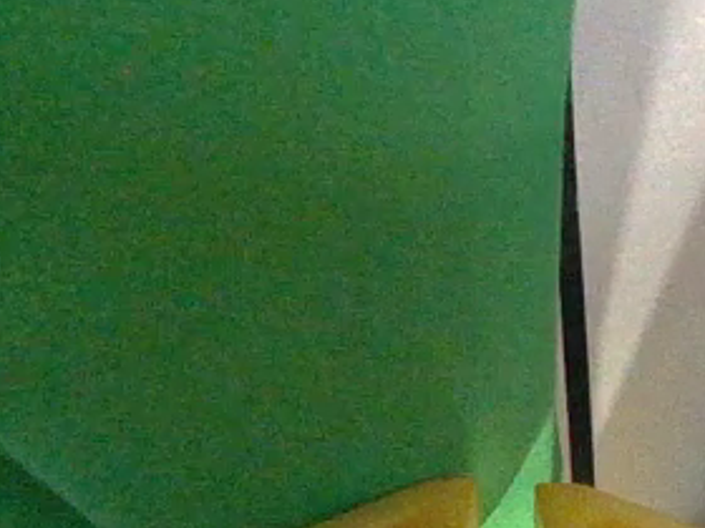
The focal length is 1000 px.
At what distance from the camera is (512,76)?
0.094 m

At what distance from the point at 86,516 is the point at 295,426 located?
0.056 feet

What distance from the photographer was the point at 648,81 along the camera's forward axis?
113mm

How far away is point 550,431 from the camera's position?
0.110m

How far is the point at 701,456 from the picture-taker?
134 millimetres

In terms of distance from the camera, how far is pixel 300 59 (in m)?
0.078

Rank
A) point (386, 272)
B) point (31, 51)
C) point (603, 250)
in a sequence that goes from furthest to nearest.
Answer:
point (603, 250), point (386, 272), point (31, 51)

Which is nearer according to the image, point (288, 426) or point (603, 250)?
point (288, 426)

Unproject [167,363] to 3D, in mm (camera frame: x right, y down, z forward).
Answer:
(-13, 7, 77)

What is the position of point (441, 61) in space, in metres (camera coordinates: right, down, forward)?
(0.008, -0.018, 0.087)

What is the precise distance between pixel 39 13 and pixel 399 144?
0.105 feet

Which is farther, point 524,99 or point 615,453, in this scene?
point 615,453

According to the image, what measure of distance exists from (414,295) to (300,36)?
26 mm

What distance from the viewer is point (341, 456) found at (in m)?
0.088

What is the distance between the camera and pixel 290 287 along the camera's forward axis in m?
0.082

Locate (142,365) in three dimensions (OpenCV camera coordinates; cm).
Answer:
(-1.5, 0.7, 7.6)

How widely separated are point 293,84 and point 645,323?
0.207 ft

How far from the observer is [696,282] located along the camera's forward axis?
4.94 inches

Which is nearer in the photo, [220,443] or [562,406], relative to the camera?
[220,443]

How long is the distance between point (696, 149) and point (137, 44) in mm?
77

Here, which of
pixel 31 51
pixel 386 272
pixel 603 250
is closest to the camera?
pixel 31 51

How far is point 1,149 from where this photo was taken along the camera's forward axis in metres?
0.067
